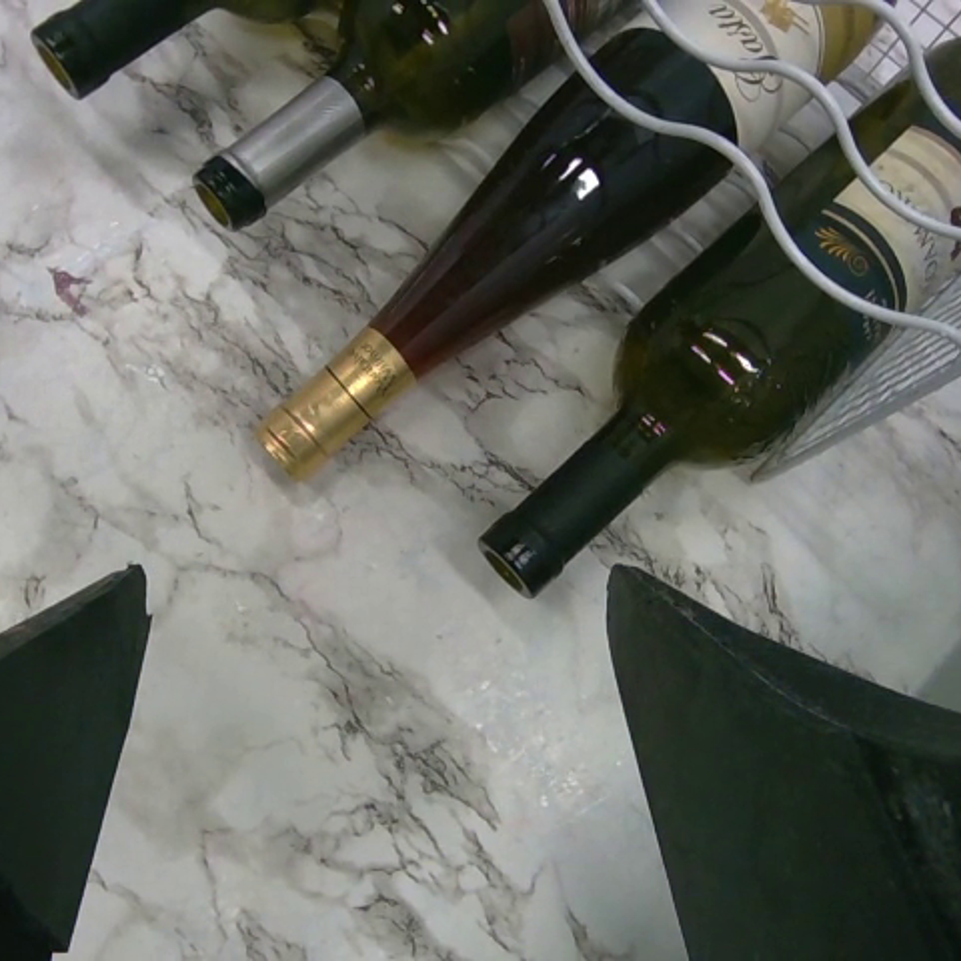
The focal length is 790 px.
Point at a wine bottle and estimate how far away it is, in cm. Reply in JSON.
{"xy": [739, 349], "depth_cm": 27.9}
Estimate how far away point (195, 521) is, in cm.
32.2
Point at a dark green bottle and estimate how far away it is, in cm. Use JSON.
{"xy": [93, 39], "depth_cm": 31.2}
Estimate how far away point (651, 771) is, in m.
0.123
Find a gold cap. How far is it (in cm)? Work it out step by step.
Position in the image: (307, 429)
Endpoints: (274, 459), (396, 349)
Span in pixels = √((396 − 274)² + (459 − 349)²) = 164 px
Physical span ≈ 6.2 cm
Distance from the camera = focal length × physical span / span in pixels = 790 × 6.2 / 164 = 29.9 cm
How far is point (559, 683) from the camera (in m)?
0.314
